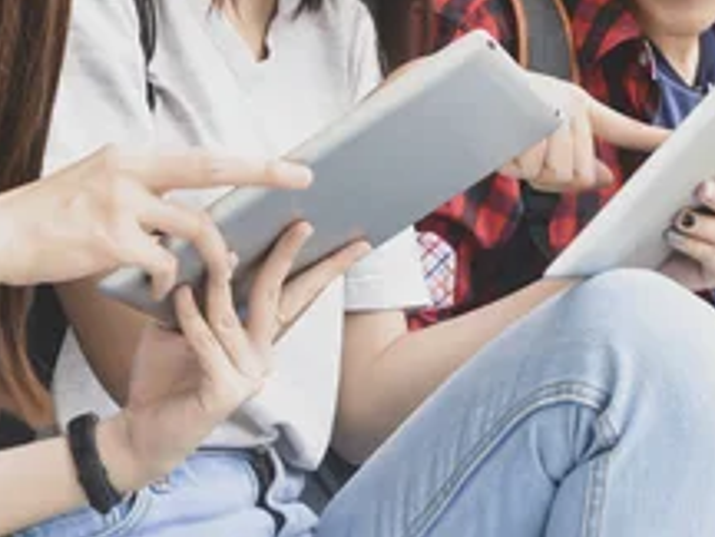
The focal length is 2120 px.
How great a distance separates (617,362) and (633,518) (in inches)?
4.0

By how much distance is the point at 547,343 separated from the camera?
1.44 m

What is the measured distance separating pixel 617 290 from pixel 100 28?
1.36 feet

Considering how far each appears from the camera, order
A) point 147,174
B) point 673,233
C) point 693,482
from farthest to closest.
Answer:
1. point 673,233
2. point 693,482
3. point 147,174

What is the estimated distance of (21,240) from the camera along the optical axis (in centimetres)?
102

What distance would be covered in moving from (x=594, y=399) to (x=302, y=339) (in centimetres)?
30

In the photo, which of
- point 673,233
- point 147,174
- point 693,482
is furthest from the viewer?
point 673,233

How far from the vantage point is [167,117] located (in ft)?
5.25

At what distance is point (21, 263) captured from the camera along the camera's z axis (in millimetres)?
1027

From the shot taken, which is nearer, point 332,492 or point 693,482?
point 693,482

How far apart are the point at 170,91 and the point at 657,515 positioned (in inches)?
19.6

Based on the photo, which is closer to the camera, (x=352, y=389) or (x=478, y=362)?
(x=478, y=362)

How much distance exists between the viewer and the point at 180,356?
4.49ft

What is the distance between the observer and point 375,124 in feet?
3.80

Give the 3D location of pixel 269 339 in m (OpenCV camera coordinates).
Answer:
(-0.05, 0.04, 1.33)

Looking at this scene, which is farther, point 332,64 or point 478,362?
point 332,64

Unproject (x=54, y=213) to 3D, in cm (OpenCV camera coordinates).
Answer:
(-15, -3, 104)

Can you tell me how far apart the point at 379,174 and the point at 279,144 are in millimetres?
463

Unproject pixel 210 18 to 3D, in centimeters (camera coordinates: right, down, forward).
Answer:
(-12, -20, 168)

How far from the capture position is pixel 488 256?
1961 millimetres

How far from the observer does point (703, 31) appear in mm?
2234

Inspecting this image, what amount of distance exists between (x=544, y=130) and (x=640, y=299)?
0.64 ft

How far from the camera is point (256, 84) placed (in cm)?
170
